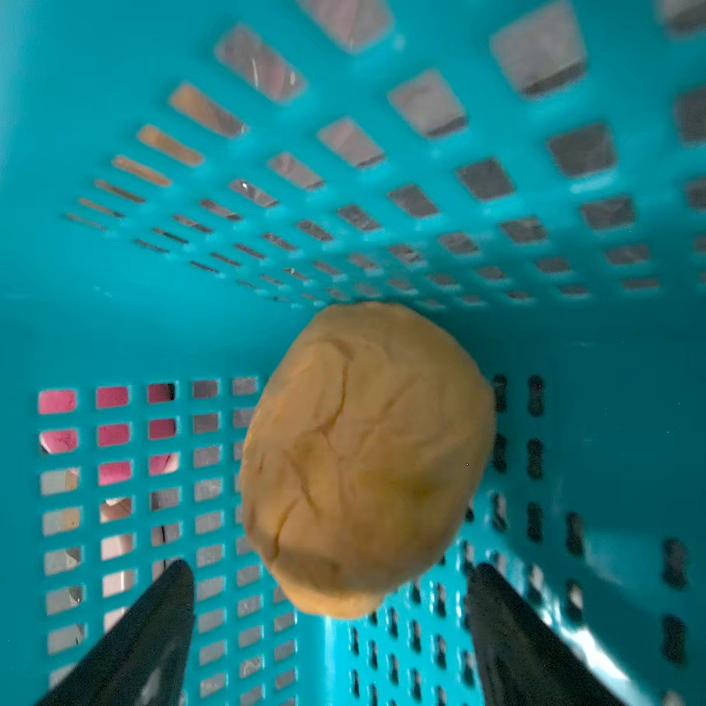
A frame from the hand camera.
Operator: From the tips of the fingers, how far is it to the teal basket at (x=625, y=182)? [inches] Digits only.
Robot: 3.6
